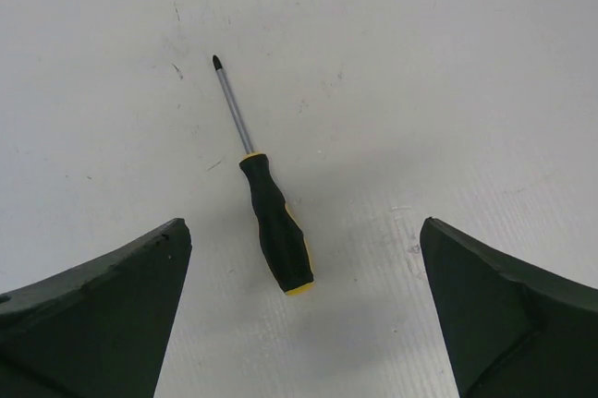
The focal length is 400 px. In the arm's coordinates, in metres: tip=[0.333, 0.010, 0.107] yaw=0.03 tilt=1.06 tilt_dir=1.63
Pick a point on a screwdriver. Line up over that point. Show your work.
Screwdriver: pixel (281, 235)
Where the gripper would land: (317, 237)
Gap right in the picture ≈ -0.021 m
Gap up in the picture ≈ 0.001 m
Picture right, in the arm's axes = (cos(yaw), sin(yaw)) = (cos(0.03), sin(0.03)) = (1.000, 0.030)
Picture up, in the arm's axes = (-sin(yaw), cos(yaw)) = (-0.030, 1.000)
Move = gap right × picture right + gap up × picture up = -0.021 × (1.000, 0.030) + 0.001 × (-0.030, 1.000) = (-0.021, 0.000) m
Goal = tip + move = (0.333, 0.010) + (-0.021, 0.000) = (0.312, 0.010) m
Distance to move = √((-0.021)² + 0.000²) = 0.021 m
Already lined up (within 0.02 m)? 0.021 ≥ 0.02, so no
